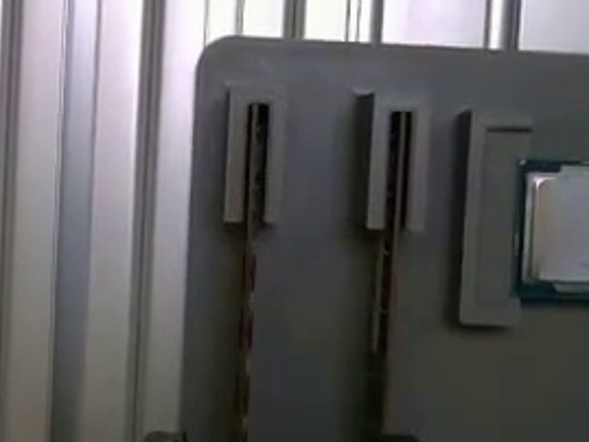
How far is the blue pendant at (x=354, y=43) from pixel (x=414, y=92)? Not found.
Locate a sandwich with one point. Not in the image.
